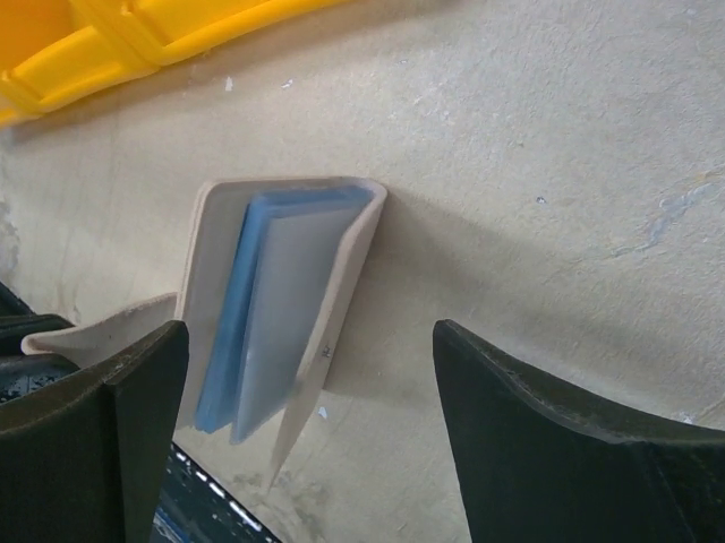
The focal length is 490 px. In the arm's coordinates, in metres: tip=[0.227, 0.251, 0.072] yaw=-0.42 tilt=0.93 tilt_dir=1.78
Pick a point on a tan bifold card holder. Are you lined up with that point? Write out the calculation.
Tan bifold card holder: at (280, 283)
Going straight down, the gripper lands at: (407, 294)
Offset right in the picture ≈ -0.020 m
Offset up in the picture ≈ 0.011 m
Picture right, in the arm's axes = (cos(yaw), sin(yaw)) = (cos(-0.42), sin(-0.42)) = (0.913, -0.408)
Picture up, in the arm's axes = (-sin(yaw), cos(yaw)) = (0.408, 0.913)
Move = offset right · picture right + offset up · picture up = -0.020 · (0.913, -0.408) + 0.011 · (0.408, 0.913) = (-0.014, 0.018) m
Goal = tip + move = (0.227, 0.251) + (-0.014, 0.018) = (0.213, 0.269) m
Distance to move = √((-0.014)² + 0.018²) = 0.023 m
Lined up (within 0.02 m)? 0.023 ≥ 0.02, so no
